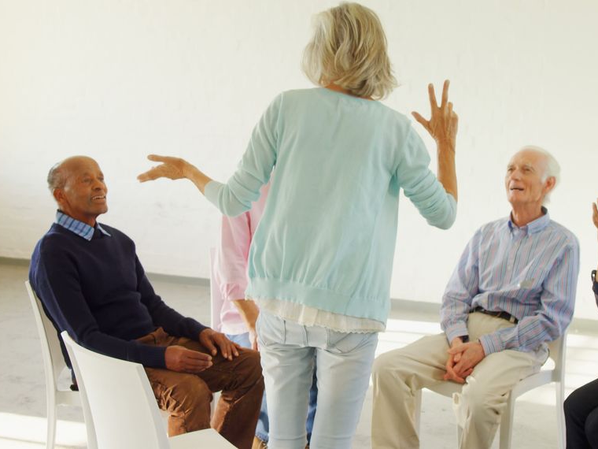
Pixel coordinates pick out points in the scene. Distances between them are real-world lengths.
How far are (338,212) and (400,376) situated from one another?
1002mm

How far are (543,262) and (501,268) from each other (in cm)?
15

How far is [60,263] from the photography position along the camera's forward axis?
2.41 m

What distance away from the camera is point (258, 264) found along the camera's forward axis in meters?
1.89

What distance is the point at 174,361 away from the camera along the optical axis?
2.41 metres

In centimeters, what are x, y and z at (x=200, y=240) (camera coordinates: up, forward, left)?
(-12, 605, 74)

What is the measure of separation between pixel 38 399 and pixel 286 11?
3156mm

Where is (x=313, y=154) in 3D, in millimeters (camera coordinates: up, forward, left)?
(156, 1793, -33)

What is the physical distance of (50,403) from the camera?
8.36 ft

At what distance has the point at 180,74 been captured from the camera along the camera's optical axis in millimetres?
5884

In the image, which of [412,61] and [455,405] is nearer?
[455,405]

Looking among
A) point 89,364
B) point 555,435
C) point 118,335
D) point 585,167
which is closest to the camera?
point 89,364

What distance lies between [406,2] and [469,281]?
9.32ft

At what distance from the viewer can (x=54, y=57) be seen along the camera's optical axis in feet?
20.4

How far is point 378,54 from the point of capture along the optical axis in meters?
1.80

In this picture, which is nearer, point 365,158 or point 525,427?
point 365,158

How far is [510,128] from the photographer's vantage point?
5.00 meters

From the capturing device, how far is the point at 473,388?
2.47m

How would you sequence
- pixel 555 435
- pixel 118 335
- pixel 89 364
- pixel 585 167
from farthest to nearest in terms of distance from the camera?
pixel 585 167, pixel 555 435, pixel 118 335, pixel 89 364

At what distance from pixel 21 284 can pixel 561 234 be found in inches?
172

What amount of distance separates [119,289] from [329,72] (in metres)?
1.13

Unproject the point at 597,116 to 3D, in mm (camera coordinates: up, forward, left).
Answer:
(659, 4780, -1819)
